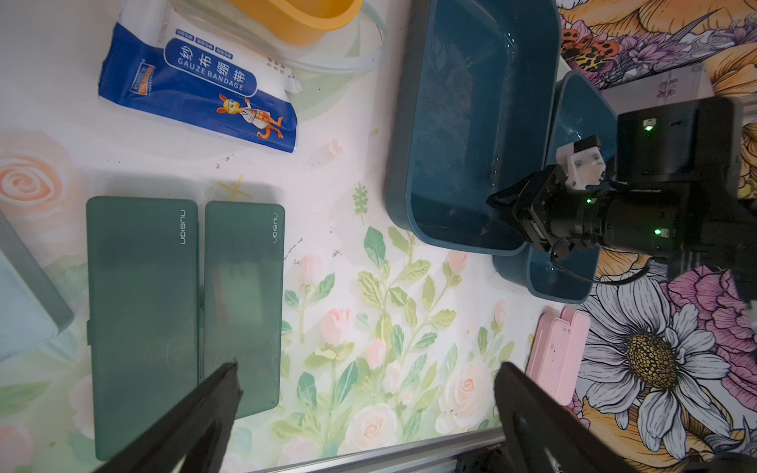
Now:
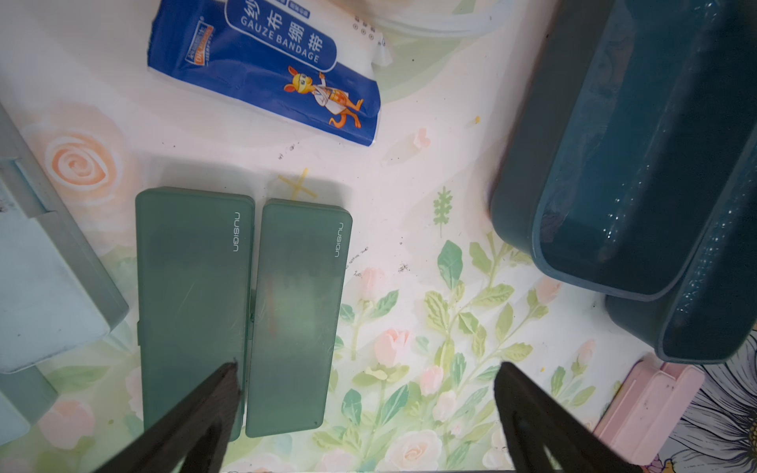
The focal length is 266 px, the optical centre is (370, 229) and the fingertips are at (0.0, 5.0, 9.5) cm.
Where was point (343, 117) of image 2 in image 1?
[268, 131]
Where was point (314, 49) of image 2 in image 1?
[239, 80]
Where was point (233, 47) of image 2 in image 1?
[172, 81]
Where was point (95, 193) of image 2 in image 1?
[40, 207]
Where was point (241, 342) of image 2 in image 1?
[193, 329]
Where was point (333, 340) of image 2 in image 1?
[280, 322]
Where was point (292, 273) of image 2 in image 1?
[237, 262]
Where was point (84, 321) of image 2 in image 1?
[31, 324]
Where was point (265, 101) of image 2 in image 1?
[201, 121]
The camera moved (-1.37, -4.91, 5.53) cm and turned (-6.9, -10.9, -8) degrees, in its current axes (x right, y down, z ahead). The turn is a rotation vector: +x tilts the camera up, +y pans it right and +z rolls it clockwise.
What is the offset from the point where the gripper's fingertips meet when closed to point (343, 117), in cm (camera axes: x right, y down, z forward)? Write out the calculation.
Match in image 1: (268, 131)
Lens distortion: small
Corrected for the turn = (268, 131) rotated by (6.9, 10.9, 8) degrees = (335, 89)
Parallax in y = 89 - 117 = -28 px
Pixels from centre = 89 - 229 = -140 px
Depth = (focal length * move down - pixels from centre * move ahead) / parallax = (266 * (-4.91) - (-140) * 5.53) / (-28) = (-1306.06 - (-774.2)) / (-28) = -531.86 / (-28) = 19.0 cm
Right of the camera: about -1.9 cm
Down from the camera: about -7.5 cm
Offset = (right, down, depth) - fingertips = (-1.9, -7.5, 19.0) - (0.0, 5.0, 9.5) = (-1.9, -12.5, 9.5) cm
Between the fingers? no
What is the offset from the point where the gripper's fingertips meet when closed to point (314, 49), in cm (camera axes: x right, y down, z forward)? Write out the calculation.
Match in image 1: (239, 80)
Lens distortion: small, but non-square pixels can throw off triangulation
Estimated depth: about 16.4 cm
Right of the camera: about -3.4 cm
Down from the camera: about -10.4 cm
Offset = (right, down, depth) - fingertips = (-3.4, -10.4, 16.4) - (0.0, 5.0, 9.5) = (-3.4, -15.4, 6.9) cm
Between the fingers? no
